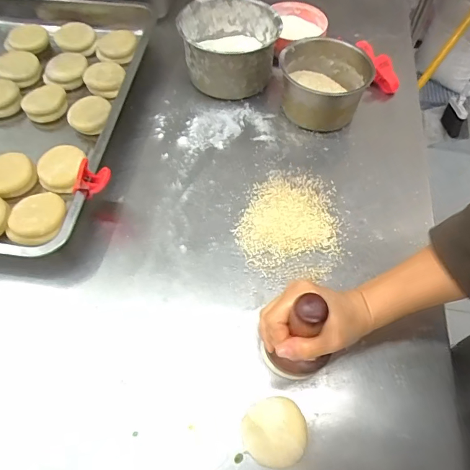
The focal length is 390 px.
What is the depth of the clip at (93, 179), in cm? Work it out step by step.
Opposite edges: (103, 167), (89, 198)
Actual span ~ 3.9 cm
Apparent span = sqrt((103 - 89)**2 + (198 - 167)**2) = 34 px
Distance from the camera = focal length * actual span / apparent span = 390 * 3.9 / 34 = 44.7 cm
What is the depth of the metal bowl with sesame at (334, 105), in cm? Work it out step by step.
Opposite edges: (279, 67), (375, 68)
Actual span ~ 14.5 cm
Apparent span = sqrt((375 - 279)**2 + (68 - 67)**2) = 96 px
Distance from the camera = focal length * actual span / apparent span = 390 * 14.5 / 96 = 58.9 cm
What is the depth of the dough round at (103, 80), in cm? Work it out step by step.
Opposite edges: (82, 77), (125, 77)
Actual span ~ 6.5 cm
Apparent span = 125 - 82 = 43 px
Distance from the camera = focal length * actual span / apparent span = 390 * 6.5 / 43 = 59.0 cm
